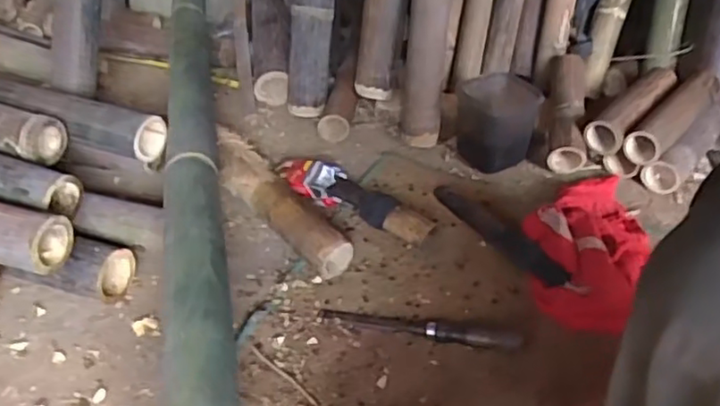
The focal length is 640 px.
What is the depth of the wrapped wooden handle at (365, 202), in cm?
94.9
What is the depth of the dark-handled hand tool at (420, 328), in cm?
75.9
